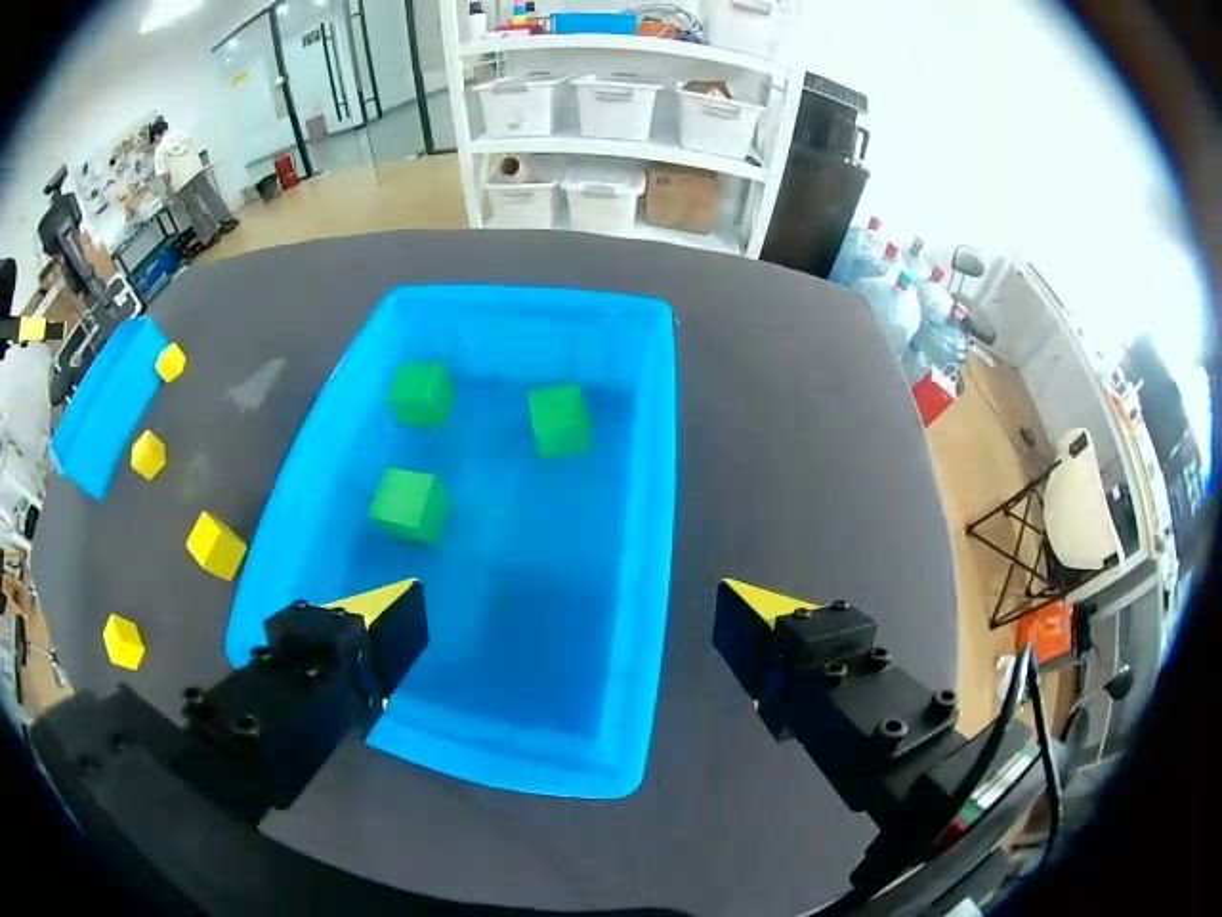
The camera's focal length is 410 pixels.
the green cube near (x=558, y=409) width = 2.9 cm
depth at the green cube near (x=558, y=409) = 21.4 cm
